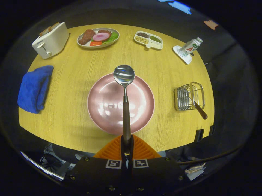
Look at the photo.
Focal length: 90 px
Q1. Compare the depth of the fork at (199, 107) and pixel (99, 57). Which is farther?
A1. pixel (99, 57)

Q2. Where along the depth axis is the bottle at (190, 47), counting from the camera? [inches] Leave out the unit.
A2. 12.9

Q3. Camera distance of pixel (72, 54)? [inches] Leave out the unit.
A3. 11.3

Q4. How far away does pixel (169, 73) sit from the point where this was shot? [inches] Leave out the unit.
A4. 14.5

